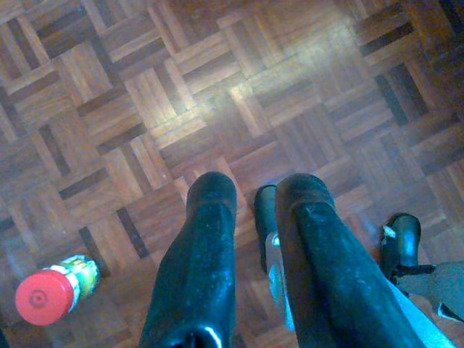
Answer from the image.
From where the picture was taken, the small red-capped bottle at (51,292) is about 55.2 centimetres away.
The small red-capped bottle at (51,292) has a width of 9.6 centimetres.
